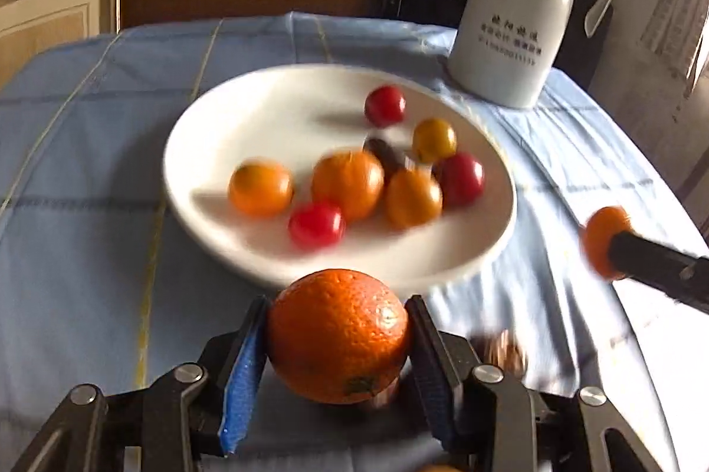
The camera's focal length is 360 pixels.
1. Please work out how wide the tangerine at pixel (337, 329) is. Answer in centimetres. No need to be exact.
roughly 4 cm
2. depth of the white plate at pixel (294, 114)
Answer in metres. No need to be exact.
roughly 0.32 m
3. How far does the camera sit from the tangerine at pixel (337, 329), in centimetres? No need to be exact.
roughly 10 cm
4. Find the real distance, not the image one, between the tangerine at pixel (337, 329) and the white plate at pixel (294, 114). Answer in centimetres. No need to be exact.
roughly 26 cm
